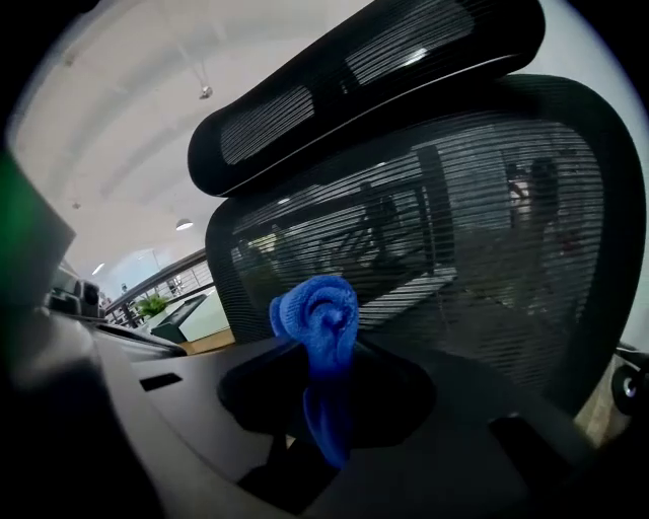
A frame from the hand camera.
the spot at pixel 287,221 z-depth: 150 millimetres
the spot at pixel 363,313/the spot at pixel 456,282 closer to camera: the spot at pixel 456,282
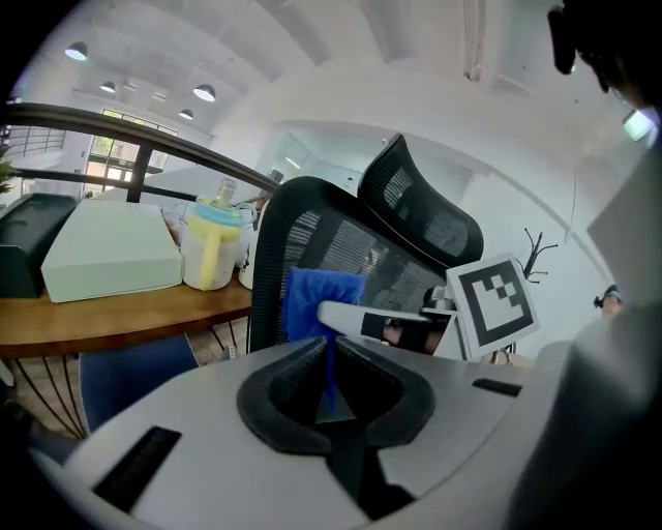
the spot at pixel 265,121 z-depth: 2361 millimetres
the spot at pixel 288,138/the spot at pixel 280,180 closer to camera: the spot at pixel 280,180
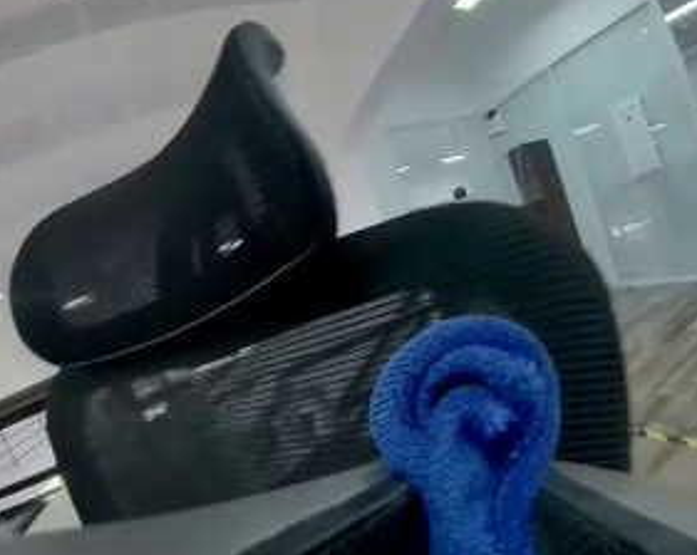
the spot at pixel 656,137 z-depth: 2219 millimetres
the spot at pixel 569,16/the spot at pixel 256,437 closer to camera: the spot at pixel 256,437
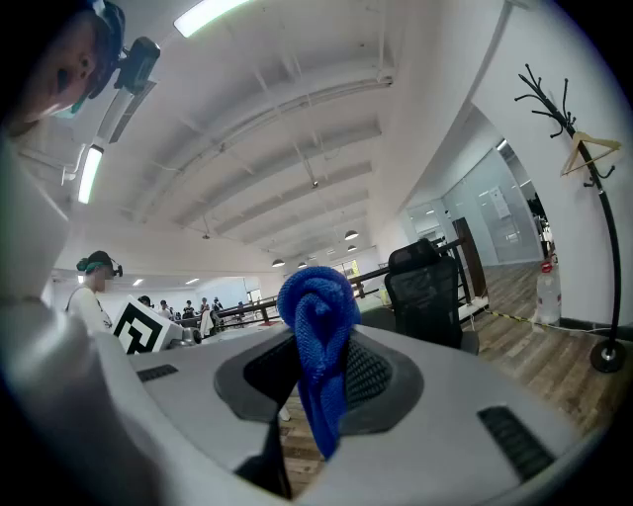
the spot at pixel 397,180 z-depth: 2839 millimetres
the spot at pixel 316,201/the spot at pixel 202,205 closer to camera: the spot at pixel 202,205
